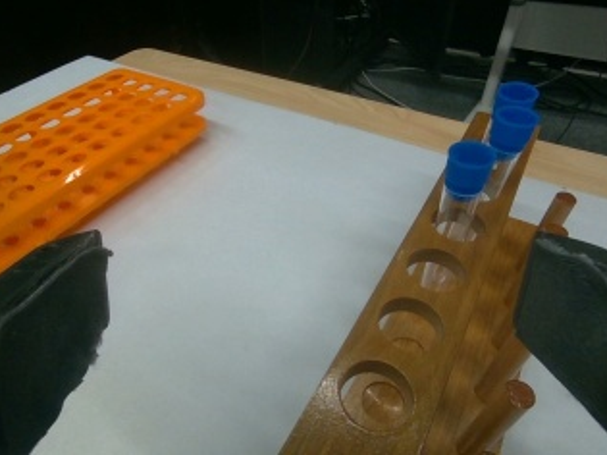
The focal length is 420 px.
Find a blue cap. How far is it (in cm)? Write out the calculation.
Position in the image: (471, 160)
Endpoints: (470, 141), (470, 197)
Apparent span = 197 − 141 = 56 px
Physical span ≈ 2.1 cm
Depth = focal length × physical span / apparent span = 420 × 2.1 / 56 = 15.8 cm
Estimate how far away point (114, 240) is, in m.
0.315
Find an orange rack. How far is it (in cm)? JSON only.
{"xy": [27, 176], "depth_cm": 30.0}
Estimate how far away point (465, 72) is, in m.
1.864
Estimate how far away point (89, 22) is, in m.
1.306
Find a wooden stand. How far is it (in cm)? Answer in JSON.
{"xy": [419, 394], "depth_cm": 13.1}
